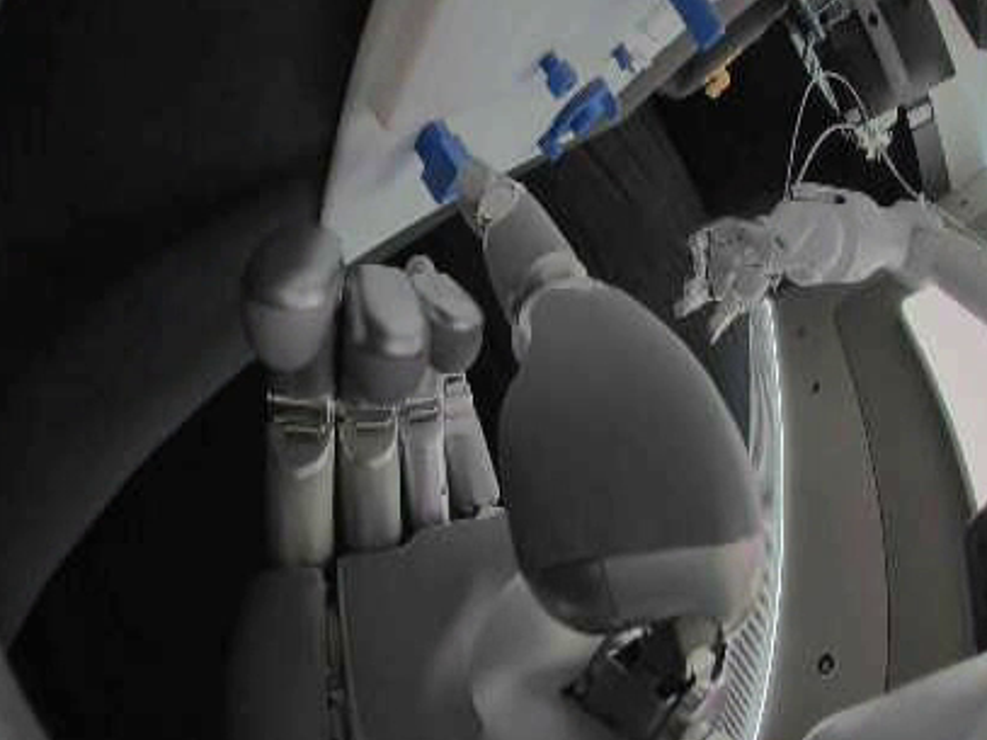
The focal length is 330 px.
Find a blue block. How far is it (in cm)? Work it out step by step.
Location: (440, 154)
Edges: (423, 170), (466, 148)
Size in pixels = √((466 - 423)² + (170 - 148)²) = 48 px
Physical size ≈ 1.9 cm
Depth = focal length · physical size / size in pixels = 330 · 1.9 / 48 = 13.1 cm
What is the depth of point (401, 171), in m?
0.150
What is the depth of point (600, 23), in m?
0.125
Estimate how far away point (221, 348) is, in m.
0.145
